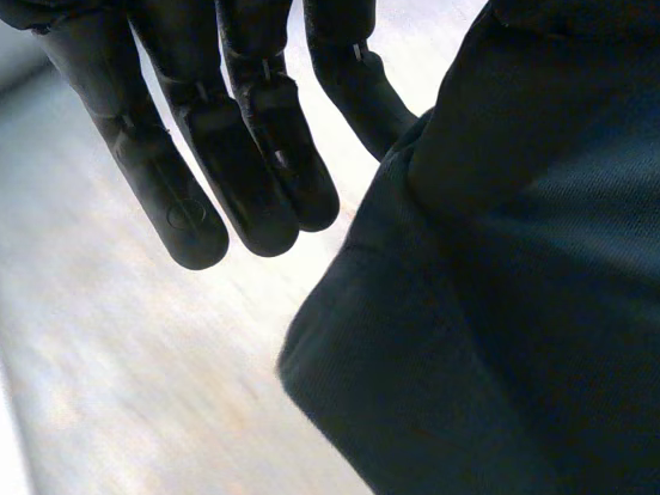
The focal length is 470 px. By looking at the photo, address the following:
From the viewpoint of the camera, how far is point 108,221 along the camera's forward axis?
30.32 inches

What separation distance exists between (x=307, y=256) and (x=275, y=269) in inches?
1.97

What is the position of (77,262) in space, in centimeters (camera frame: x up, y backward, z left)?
(-2.4, -74.3, 40.8)

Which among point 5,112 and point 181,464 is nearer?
point 181,464

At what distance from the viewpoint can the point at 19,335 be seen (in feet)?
2.289

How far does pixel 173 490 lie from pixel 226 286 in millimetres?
269

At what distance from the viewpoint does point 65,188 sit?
32.60 inches

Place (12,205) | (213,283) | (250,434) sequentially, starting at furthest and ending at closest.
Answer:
(12,205) > (213,283) > (250,434)

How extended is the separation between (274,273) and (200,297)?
0.112m

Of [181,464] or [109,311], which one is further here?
[109,311]

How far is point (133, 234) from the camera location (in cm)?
74.6

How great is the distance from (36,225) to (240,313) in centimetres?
43.7

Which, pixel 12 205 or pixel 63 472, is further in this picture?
pixel 12 205

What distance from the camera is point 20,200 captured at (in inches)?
32.92

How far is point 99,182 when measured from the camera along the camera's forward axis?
0.816 meters

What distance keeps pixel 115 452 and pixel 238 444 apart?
172mm

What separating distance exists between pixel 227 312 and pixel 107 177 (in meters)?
0.370

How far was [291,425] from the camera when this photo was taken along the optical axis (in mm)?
553

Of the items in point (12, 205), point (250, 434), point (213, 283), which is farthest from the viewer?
point (12, 205)

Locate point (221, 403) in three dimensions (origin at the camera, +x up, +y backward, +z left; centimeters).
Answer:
(-19.8, -58.5, 13.7)

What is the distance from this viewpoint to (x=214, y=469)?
543 millimetres

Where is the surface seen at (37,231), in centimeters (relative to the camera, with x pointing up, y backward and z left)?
(2.8, -79.1, 50.3)

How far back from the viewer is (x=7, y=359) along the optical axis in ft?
2.231
